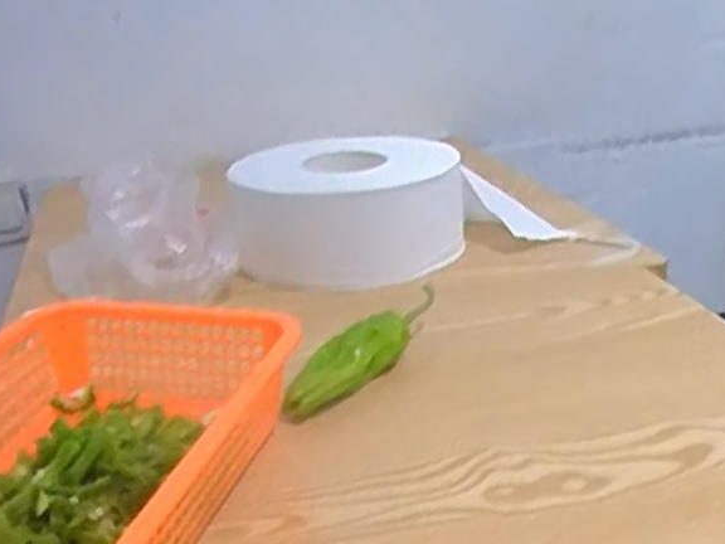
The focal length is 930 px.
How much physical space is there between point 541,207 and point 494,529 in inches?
27.53

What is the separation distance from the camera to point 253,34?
82.5cm

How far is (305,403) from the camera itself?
0.63 metres

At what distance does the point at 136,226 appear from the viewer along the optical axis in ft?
2.72

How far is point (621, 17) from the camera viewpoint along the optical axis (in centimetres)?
127.8

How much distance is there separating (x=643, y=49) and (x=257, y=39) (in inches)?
27.30

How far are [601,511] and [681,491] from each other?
0.05 meters

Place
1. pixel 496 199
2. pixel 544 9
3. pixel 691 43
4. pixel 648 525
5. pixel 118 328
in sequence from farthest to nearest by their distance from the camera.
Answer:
pixel 691 43
pixel 544 9
pixel 496 199
pixel 118 328
pixel 648 525

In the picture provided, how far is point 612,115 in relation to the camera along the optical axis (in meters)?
1.34

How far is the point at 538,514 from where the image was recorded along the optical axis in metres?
0.51

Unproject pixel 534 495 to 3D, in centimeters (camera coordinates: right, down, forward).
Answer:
(9.6, 12.5, 52.5)

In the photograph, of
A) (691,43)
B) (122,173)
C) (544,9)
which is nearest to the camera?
(122,173)

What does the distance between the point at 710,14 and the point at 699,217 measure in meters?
0.32

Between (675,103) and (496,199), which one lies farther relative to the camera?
(675,103)

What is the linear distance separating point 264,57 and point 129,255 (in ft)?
0.79

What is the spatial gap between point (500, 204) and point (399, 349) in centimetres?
28.2

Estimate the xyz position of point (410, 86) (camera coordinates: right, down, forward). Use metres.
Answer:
(0.058, -0.224, 1.120)

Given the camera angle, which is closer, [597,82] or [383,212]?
[383,212]

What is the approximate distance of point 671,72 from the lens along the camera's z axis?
135.4cm

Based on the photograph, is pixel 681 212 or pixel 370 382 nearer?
pixel 370 382

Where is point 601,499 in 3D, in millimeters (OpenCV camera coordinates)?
(130, 124, 513)

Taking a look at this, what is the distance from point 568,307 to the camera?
2.389ft

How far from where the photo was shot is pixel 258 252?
0.80m
